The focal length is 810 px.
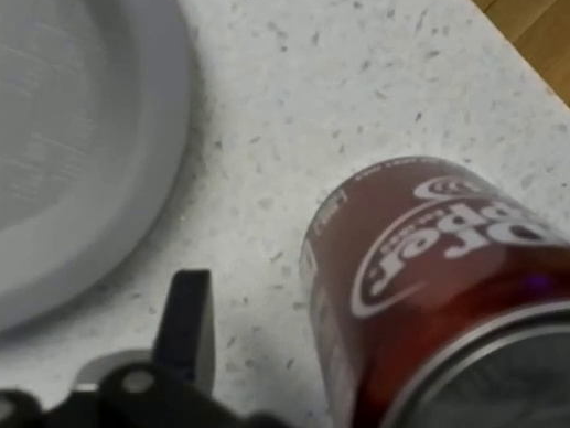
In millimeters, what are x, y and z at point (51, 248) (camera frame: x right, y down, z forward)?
(-56, 8, 193)

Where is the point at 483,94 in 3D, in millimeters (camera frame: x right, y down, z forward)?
(48, -29, 199)

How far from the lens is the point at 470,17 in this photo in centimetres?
19.4

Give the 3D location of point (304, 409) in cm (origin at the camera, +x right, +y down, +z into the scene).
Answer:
(0.5, 5.2, 21.5)

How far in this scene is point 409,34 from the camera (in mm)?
195

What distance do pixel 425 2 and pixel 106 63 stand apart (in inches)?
3.03

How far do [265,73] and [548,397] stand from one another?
10.8cm

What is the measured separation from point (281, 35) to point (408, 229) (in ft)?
0.217

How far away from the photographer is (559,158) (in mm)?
203

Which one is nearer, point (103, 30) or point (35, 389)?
point (103, 30)

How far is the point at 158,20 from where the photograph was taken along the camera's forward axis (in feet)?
0.591

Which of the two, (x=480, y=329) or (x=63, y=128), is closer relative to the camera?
(x=480, y=329)

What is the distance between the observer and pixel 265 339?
210 millimetres

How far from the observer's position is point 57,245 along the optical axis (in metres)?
0.192

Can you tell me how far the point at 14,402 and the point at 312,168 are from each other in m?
0.108

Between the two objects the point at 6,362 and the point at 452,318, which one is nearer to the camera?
the point at 452,318

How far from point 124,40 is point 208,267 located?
60mm

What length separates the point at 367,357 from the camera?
126 millimetres

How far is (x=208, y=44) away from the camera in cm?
19.2

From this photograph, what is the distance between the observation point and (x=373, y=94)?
197 millimetres

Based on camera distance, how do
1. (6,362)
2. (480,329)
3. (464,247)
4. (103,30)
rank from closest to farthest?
(480,329) < (464,247) < (103,30) < (6,362)

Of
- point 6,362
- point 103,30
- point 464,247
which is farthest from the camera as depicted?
point 6,362

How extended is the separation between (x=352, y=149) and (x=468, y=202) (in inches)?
1.93
